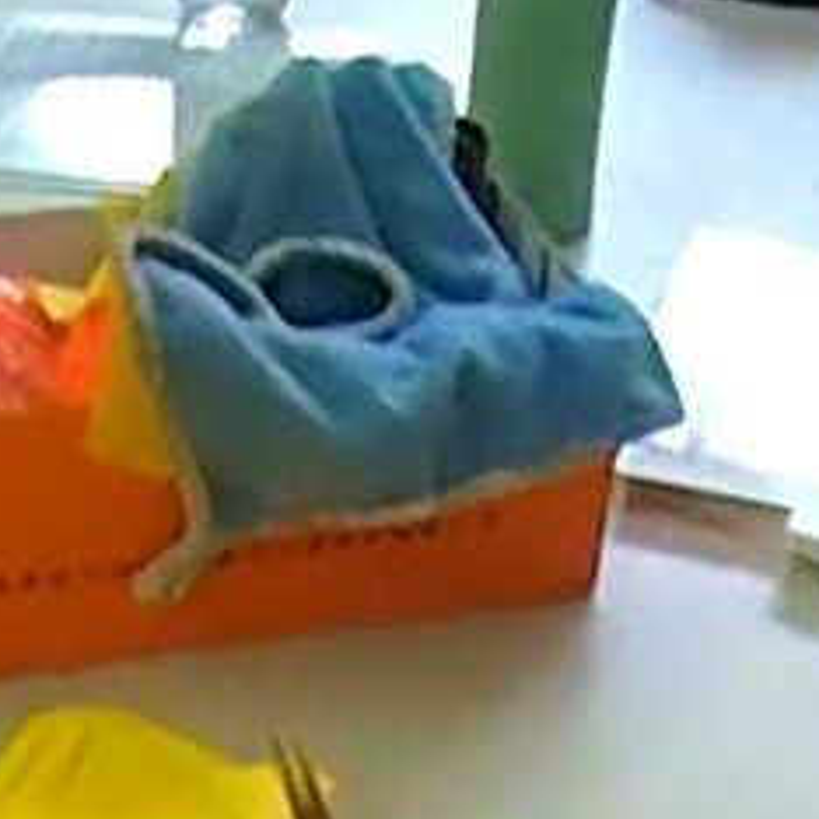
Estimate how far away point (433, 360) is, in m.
0.763
